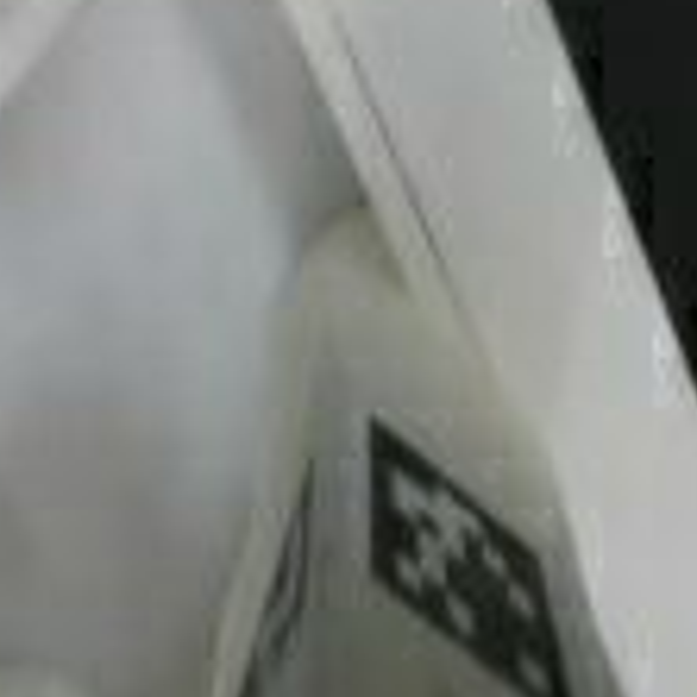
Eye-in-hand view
### Could you estimate how far the spot at (116, 34) is from the camera in mm?
~142 mm

### I need the actual distance from the spot at (580, 178) to the chair at pixel (329, 361), not the on-screen one. In mm, please.
~36 mm

### I'd like the distance from the camera to the chair at pixel (329, 361). In mm, please.
~107 mm

### Estimate the camera's range to the spot at (631, 103). In mm, please.
~147 mm

### What's the depth to the spot at (317, 455) in mm?
~95 mm

